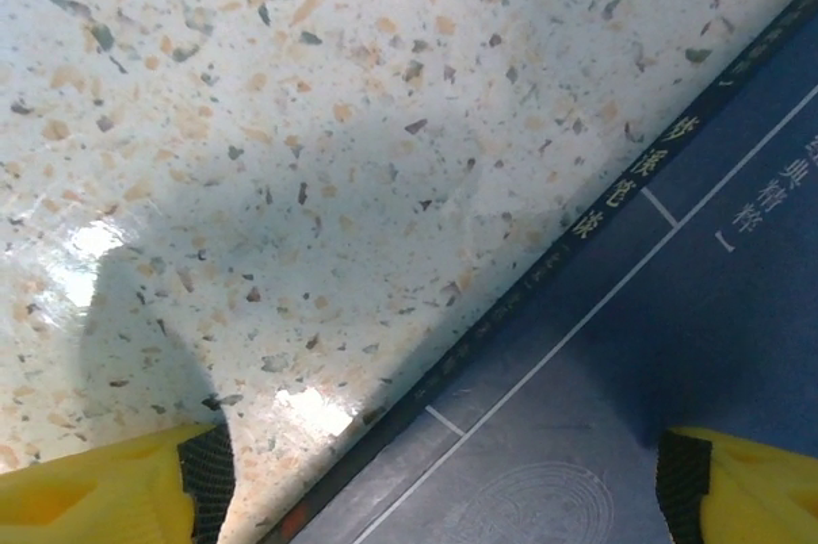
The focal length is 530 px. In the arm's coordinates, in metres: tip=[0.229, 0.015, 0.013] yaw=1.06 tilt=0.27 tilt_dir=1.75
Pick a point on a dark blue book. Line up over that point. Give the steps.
Dark blue book: at (699, 301)
Going straight down, the gripper lands at: (440, 452)
Error right in the picture: about 0.043 m
Error up in the picture: about 0.028 m
Picture right, in the arm's axes = (cos(yaw), sin(yaw)) = (cos(1.06), sin(1.06)) = (0.489, 0.872)
Picture up, in the arm's axes = (-sin(yaw), cos(yaw)) = (-0.872, 0.489)
Move = error right * picture right + error up * picture up = 0.043 * (0.489, 0.872) + 0.028 * (-0.872, 0.489) = (-0.003, 0.051) m
Goal = tip + move = (0.229, 0.015) + (-0.003, 0.051) = (0.226, 0.066) m
Length of the move = sqrt((-0.003)^2 + 0.051^2) = 0.051 m
Lined up already (within 0.02 m)? 0.051 >= 0.02, so no
